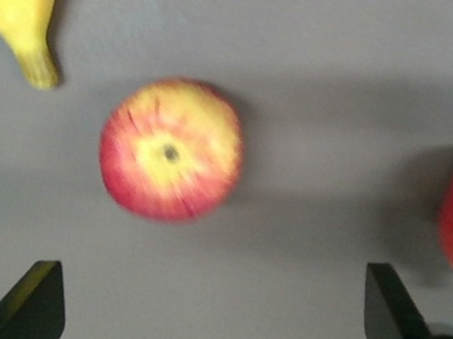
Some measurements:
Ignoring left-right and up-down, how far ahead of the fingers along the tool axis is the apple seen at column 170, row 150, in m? 0.083 metres.
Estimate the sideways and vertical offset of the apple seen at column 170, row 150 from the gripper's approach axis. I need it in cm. Left: 2.6 centimetres and up: 3.0 centimetres.
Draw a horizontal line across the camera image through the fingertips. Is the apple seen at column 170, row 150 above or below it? Above.
